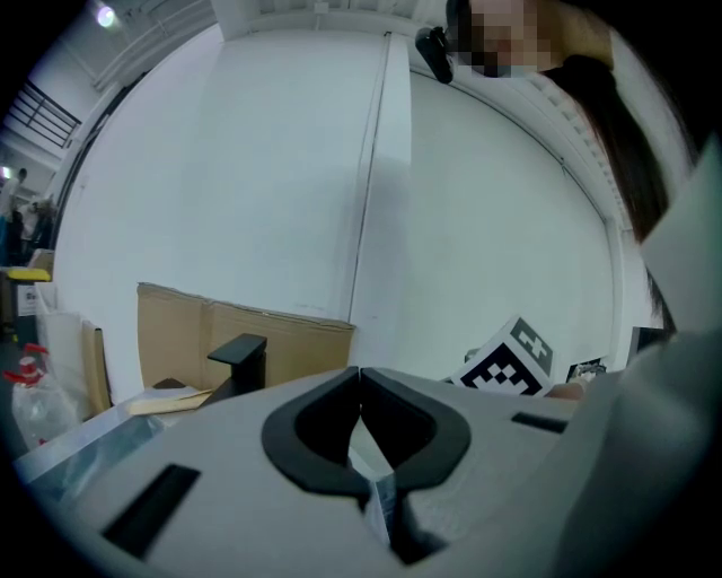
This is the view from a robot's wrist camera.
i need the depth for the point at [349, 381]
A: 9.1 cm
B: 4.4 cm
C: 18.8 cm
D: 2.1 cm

A

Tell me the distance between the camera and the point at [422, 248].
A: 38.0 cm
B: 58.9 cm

B

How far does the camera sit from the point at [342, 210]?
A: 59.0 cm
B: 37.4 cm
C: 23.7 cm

B

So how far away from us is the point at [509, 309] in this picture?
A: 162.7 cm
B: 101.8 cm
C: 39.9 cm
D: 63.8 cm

D

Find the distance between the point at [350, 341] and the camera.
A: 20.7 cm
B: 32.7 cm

B

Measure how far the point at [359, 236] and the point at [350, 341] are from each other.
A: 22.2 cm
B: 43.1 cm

A

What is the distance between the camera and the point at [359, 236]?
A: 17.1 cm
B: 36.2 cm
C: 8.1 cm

B

